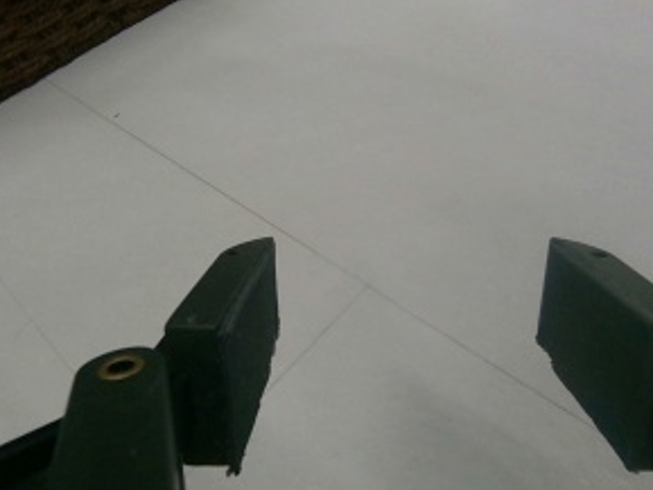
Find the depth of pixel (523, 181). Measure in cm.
20 centimetres
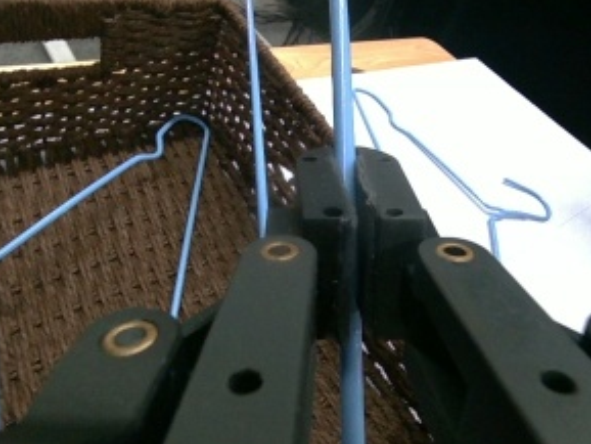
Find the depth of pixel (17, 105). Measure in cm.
30 centimetres
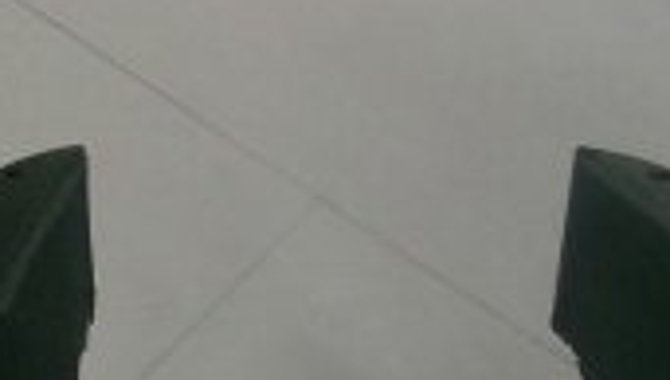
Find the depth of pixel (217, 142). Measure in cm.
19 centimetres
